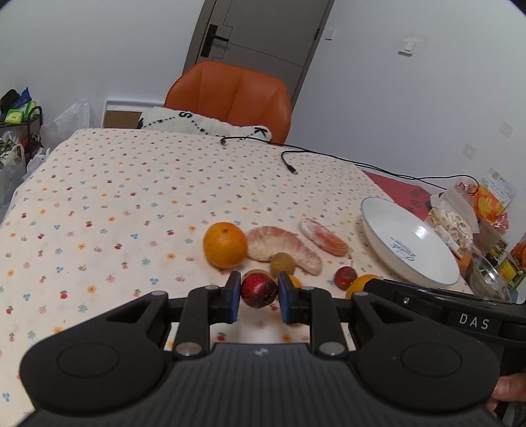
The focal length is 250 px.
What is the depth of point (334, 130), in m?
1.378
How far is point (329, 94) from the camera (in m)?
1.406
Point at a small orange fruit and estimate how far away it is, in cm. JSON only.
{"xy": [225, 248], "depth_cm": 20.7}
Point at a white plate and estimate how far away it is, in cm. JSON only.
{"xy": [406, 243], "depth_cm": 37.1}
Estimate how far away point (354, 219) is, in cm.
38.8
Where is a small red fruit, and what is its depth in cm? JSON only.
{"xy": [346, 275], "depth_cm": 24.2}
